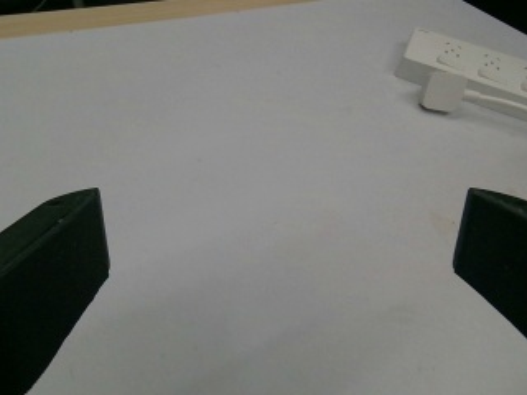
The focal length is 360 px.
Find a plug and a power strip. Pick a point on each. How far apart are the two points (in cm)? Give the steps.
Plug: pixel (445, 88), depth ≈ 34.9 cm
Power strip: pixel (503, 76), depth ≈ 38.2 cm
Gap across the image ≈ 8.3 cm
Depth gap = 38.2 - 34.9 = 3.3 cm
Total distance = √(gap across the image² + depth gap²) = √(8.3² + 3.3²) = 8.9 cm
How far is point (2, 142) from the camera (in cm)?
26.4
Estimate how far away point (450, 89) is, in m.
0.349
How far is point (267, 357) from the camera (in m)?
0.191
